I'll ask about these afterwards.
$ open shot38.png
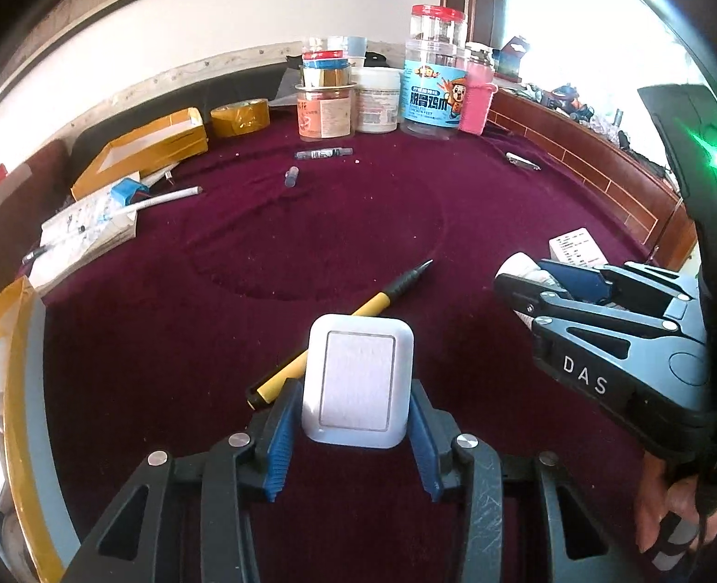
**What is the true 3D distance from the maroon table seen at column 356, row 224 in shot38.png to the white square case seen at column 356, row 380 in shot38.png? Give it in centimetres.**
around 14.5 cm

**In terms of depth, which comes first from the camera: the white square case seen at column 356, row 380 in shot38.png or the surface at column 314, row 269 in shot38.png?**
the white square case seen at column 356, row 380 in shot38.png

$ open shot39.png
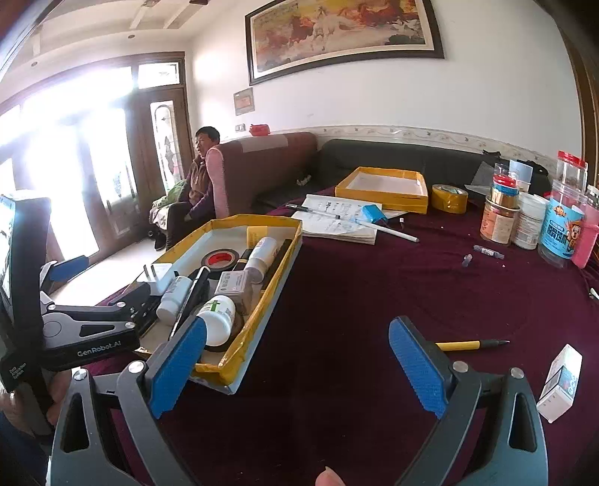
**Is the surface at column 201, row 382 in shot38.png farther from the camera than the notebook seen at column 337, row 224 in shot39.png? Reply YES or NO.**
NO

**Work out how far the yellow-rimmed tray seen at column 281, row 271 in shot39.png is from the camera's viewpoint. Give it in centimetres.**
around 25.8 cm

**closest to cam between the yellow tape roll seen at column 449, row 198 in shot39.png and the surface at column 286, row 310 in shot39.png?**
the surface at column 286, row 310 in shot39.png

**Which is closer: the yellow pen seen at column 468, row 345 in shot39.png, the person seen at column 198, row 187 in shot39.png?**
the yellow pen

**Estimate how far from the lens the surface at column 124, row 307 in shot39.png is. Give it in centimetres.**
around 13.4 cm

